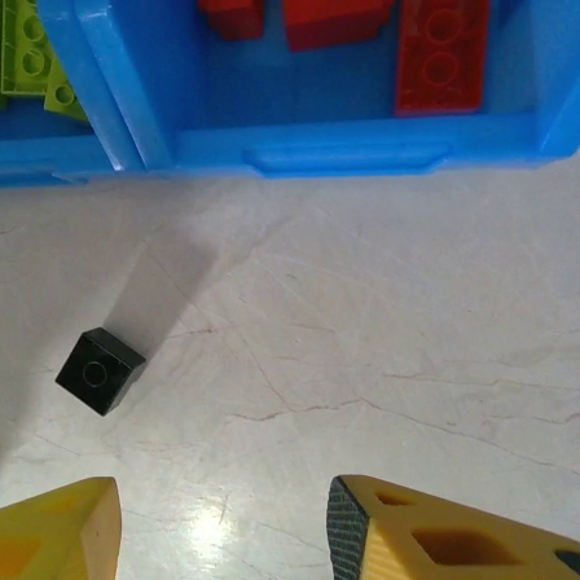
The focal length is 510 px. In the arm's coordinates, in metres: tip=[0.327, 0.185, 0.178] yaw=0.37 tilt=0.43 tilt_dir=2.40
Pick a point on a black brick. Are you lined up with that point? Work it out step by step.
Black brick: pixel (102, 370)
Going straight down, the gripper lands at: (289, 358)
Offset right in the image ≈ -0.091 m
Offset up in the image ≈ -0.004 m
Image right, in the arm's axes = (cos(yaw), sin(yaw)) = (cos(0.37), sin(0.37)) = (0.932, 0.362)
Image up, in the arm's axes = (-sin(yaw), cos(yaw)) = (-0.362, 0.932)
Move = offset right × image right + offset up × image up = -0.091 × (0.932, 0.362) + (-0.004) × (-0.362, 0.932) = (-0.083, -0.037) m
Goal = tip + move = (0.327, 0.185) + (-0.083, -0.037) = (0.244, 0.148) m
Distance to move = √((-0.083)² + (-0.037)²) = 0.091 m
Lined up (within 0.02 m)? 0.091 ≥ 0.02, so no
